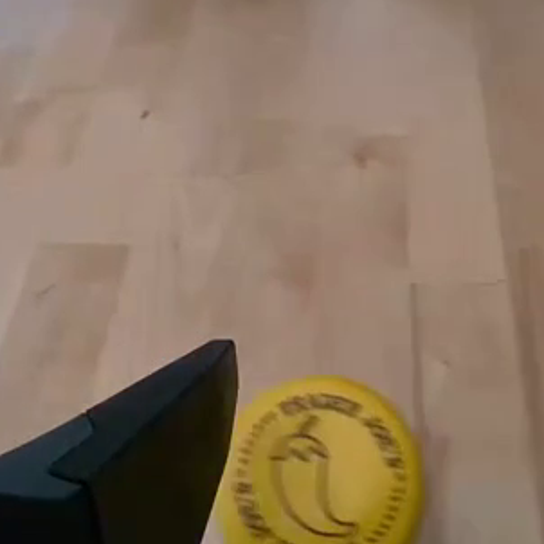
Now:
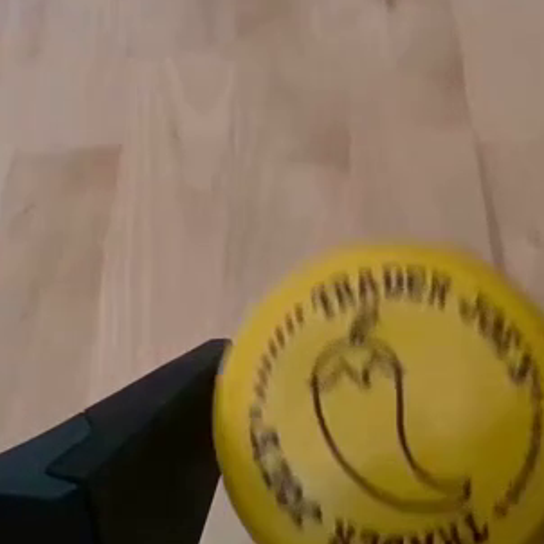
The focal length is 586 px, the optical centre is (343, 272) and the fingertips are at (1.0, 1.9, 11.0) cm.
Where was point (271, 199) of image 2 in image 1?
[247, 305]
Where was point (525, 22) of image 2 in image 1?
[460, 192]
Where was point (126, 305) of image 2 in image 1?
[120, 381]
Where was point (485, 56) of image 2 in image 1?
[427, 215]
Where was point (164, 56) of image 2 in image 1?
[176, 178]
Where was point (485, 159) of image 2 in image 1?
[416, 296]
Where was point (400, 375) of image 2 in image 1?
[327, 459]
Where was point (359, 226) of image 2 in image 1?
[313, 336]
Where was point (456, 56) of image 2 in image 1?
[404, 213]
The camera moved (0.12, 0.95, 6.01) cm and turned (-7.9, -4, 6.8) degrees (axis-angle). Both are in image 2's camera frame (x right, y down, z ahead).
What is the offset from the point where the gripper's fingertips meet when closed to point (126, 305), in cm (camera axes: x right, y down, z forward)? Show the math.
In image 1: (120, 381)
Lens distortion: small
Corrected for the turn = (120, 381) rotated by (7.9, 4, -6.8) degrees = (178, 320)
Shift in x = 178 − 126 = 52 px
Pixels from centre = 178 − 343 = -165 px
Depth = (focal length × move right − pixels from centre × move ahead) / shift = (586 × 0.12 − (-165) × 6.01) / 52 = (70.32 − (-991.65)) / 52 = 1061.97 / 52 = 20.4 cm
Right of the camera = (x − centre x) × depth / focal length = (126 − 343) × 20.4 / 586 = -7.6 cm
Down from the camera = (y − centre y) × depth / focal length = (305 − 272) × 20.4 / 586 = 1.1 cm
From the fingertips = (right, down, depth) − fingertips = (-7.6, 1.1, 20.4) − (1.0, 1.9, 11.0) = (-8.6, -0.8, 9.4) cm
If I closed now, would that point be between the fingertips? no
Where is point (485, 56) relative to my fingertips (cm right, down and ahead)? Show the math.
In image 1: (427, 215)
Lens distortion: small
Corrected for the turn = (427, 215) rotated by (7.9, 4, -6.8) degrees = (459, 118)
Shift in y = 118 − 56 = 62 px
Pixels from centre = 118 − 272 = -154 px
Depth = (focal length × move down − pixels from centre × move ahead) / shift = (586 × 0.95 − (-154) × 6.01) / 62 = (556.7 − (-925.54)) / 62 = 1482.24 / 62 = 23.9 cm
Right of the camera = (x − centre x) × depth / focal length = (485 − 343) × 23.9 / 586 = 5.8 cm
Down from the camera = (y − centre y) × depth / focal length = (56 − 272) × 23.9 / 586 = -8.8 cm
From the fingertips = (right, down, depth) − fingertips = (5.8, -8.8, 23.9) − (1.0, 1.9, 11.0) = (4.8, -10.7, 12.9) cm
If I closed now, would that point be between the fingertips? no
